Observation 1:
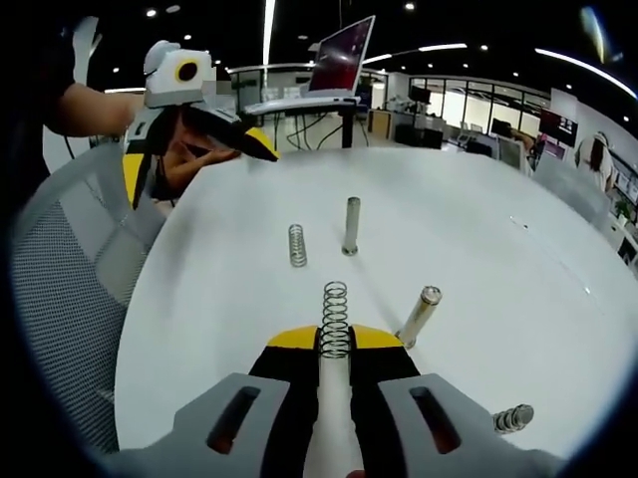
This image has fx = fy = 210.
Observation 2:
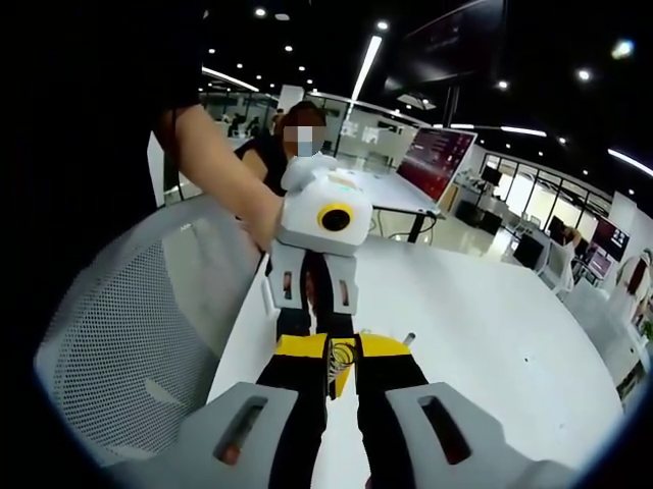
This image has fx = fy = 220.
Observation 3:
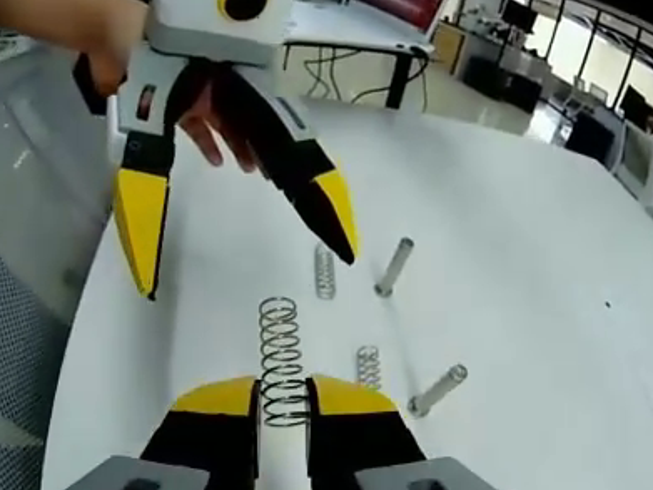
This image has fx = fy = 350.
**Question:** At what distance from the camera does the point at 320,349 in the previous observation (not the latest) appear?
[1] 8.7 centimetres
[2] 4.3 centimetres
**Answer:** 1

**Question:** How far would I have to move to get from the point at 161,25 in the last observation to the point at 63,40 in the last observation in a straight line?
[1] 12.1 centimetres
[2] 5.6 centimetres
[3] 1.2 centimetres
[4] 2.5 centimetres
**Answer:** 1

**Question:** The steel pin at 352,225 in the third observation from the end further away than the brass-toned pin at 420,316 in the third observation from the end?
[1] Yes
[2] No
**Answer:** 1

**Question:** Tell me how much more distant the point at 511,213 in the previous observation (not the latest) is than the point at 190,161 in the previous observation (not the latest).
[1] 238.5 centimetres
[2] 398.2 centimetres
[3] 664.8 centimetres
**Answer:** 2

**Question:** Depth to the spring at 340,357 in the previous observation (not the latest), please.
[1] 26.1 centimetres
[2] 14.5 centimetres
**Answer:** 2

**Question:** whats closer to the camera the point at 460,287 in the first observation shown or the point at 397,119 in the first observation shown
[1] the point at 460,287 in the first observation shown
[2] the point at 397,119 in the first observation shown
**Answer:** 1

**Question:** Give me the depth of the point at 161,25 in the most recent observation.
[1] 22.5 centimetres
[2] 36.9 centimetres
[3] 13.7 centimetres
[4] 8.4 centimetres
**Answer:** 3

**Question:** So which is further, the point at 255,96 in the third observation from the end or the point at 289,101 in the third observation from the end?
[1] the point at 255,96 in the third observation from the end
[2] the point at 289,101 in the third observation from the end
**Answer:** 1

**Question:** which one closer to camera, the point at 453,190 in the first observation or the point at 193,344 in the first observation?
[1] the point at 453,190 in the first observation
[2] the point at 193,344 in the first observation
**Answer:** 2

